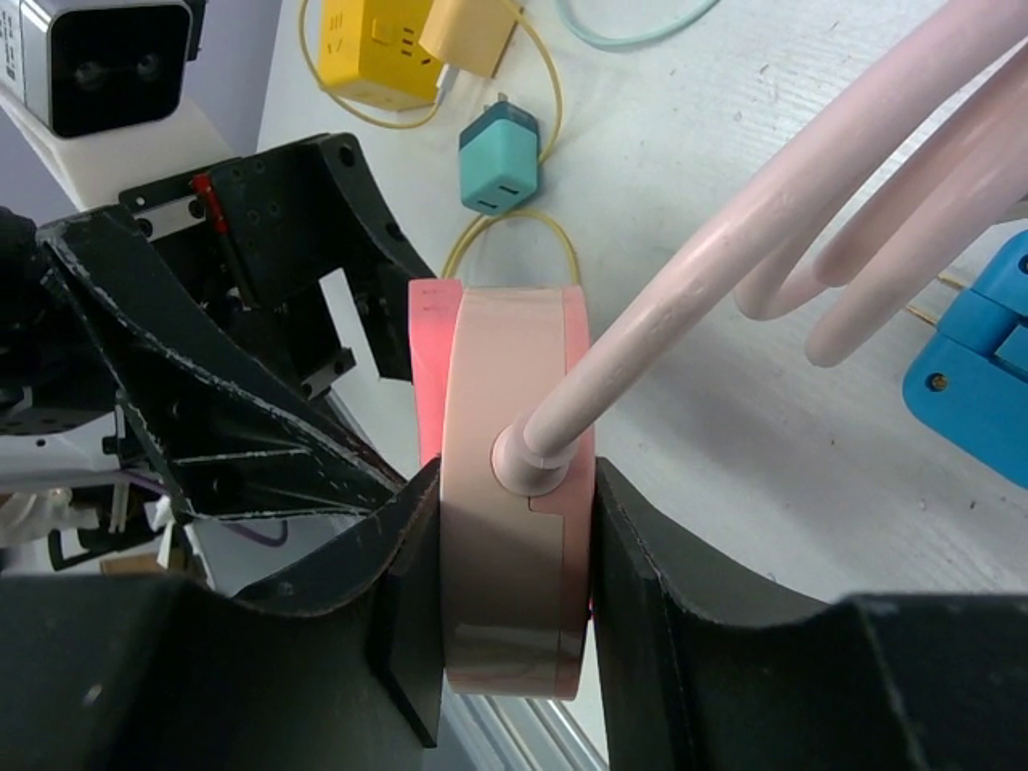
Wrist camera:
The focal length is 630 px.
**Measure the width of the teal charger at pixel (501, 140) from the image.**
I'd put it at 4.2 cm.

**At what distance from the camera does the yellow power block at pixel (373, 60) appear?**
Close to 36.9 cm.

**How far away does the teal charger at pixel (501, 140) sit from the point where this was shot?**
Close to 31.8 cm.

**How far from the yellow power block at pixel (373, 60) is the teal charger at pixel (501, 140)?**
Straight line: 11.5 cm.

